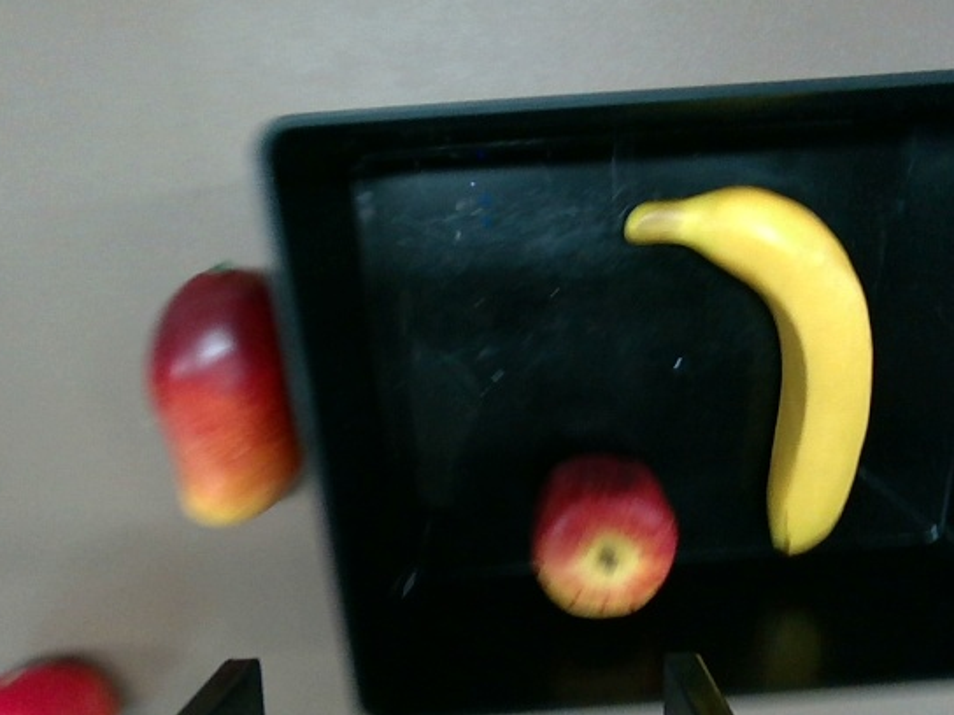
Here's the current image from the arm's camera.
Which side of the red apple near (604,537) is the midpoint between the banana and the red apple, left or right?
right
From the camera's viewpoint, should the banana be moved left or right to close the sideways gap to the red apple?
left
